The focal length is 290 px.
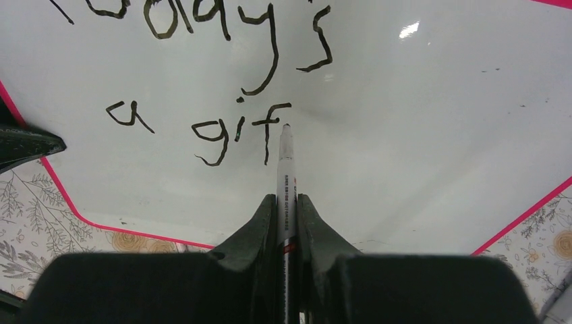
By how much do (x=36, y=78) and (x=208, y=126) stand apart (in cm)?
11.4

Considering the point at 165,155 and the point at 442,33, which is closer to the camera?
the point at 442,33

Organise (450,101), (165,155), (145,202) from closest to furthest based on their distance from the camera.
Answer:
1. (450,101)
2. (165,155)
3. (145,202)

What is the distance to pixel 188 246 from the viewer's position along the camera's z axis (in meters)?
0.34

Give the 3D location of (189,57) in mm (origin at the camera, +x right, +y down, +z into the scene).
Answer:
(-58, -64, 171)

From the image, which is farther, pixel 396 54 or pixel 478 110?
pixel 478 110

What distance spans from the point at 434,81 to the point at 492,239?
0.19m

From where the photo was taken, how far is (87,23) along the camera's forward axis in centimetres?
16.1

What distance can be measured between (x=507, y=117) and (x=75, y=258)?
225mm

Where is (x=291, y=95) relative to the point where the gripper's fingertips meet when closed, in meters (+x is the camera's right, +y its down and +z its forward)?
(0.003, -0.062, 0.034)

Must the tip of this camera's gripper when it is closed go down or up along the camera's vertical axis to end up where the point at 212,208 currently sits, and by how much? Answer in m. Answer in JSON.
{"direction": "down", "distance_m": 0.023}

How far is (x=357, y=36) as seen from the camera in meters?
0.15

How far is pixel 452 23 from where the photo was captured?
14.7cm

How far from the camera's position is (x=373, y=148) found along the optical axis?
0.686ft

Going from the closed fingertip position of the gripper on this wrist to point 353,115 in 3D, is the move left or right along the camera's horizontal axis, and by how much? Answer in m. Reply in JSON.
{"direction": "right", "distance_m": 0.043}

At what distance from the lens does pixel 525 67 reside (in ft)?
0.53

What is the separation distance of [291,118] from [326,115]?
0.02 m

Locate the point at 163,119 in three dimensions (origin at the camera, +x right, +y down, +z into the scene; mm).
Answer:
(-89, -32, 207)

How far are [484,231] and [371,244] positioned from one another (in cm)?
10.4

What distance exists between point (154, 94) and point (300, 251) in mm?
150

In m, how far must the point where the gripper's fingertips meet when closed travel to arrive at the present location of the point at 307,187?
0.10

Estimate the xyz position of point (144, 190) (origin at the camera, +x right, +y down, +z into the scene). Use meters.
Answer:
(-0.133, 0.023, 0.267)

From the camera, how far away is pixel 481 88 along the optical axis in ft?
0.56

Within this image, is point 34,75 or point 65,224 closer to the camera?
point 34,75

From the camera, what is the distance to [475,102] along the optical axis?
0.18 meters

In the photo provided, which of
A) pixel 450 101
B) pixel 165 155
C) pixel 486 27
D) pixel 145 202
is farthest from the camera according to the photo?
pixel 145 202

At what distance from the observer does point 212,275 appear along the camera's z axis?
0.04 metres
